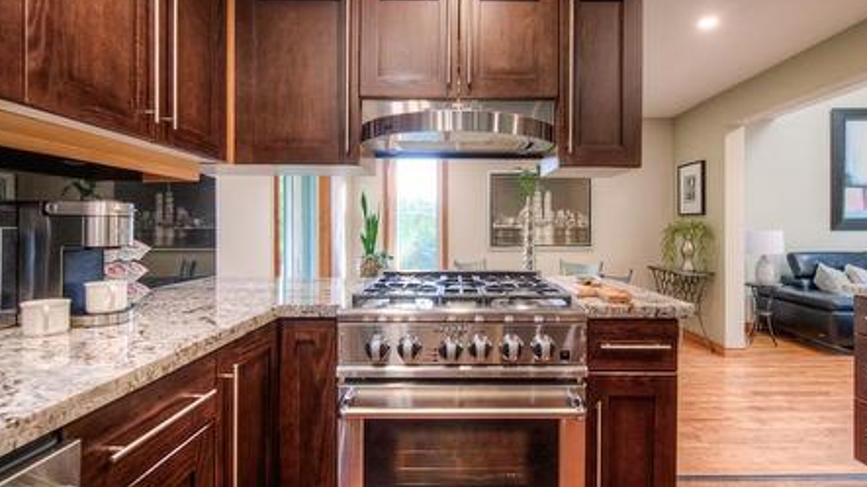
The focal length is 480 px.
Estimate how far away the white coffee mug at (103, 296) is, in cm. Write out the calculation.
Opposite edges: (84, 296), (128, 296)
Physical span ≈ 12.1 cm
Apparent span = 128 - 84 = 44 px
Depth = focal length * physical span / apparent span = 480 * 12.1 / 44 = 132.0 cm
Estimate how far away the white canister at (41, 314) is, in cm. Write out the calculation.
Opposite edges: (19, 317), (70, 317)
Physical span ≈ 12.5 cm
Apparent span = 70 - 19 = 51 px
Depth = focal length * physical span / apparent span = 480 * 12.5 / 51 = 117.6 cm
